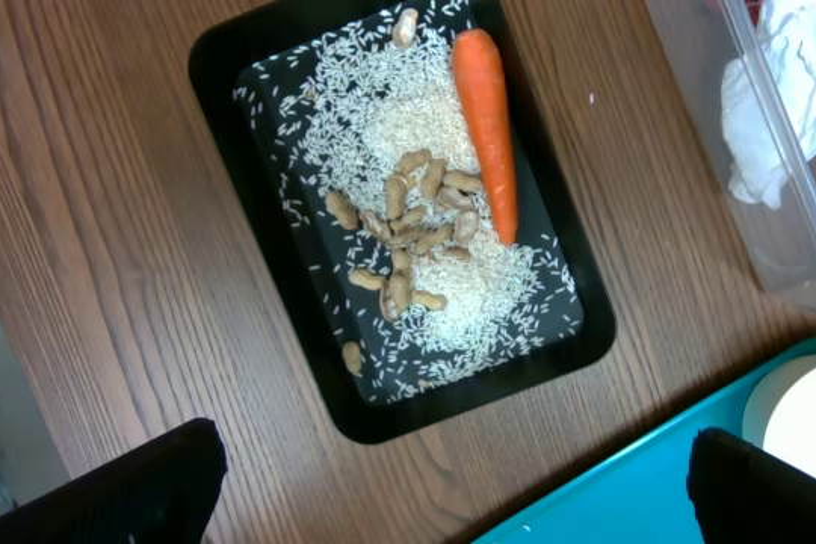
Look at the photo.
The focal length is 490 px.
Could you tell me whether the orange carrot would fit into a gap 0.01 m wide?
=> No.
Work out how long the orange carrot is. Report lengths in m. Tell me briefly.
=> Around 0.131 m, longest side.
